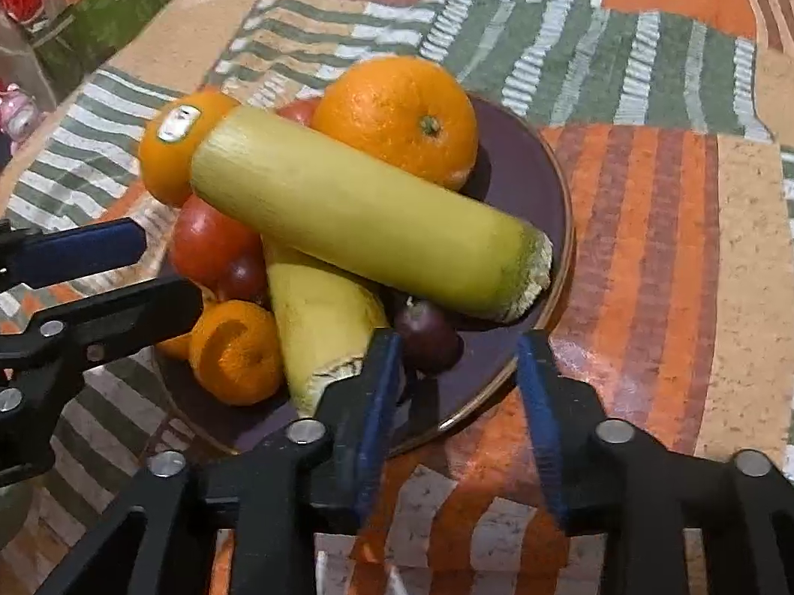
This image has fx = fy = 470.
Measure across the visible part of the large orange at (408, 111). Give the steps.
Actual size ≈ 6.1 cm
Edges: (337, 79), (477, 143)
Apparent size = √((477 - 337)² + (143 - 79)²) = 154 px
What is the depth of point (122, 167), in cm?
29.0
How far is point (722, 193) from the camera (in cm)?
17.9
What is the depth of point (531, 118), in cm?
24.5
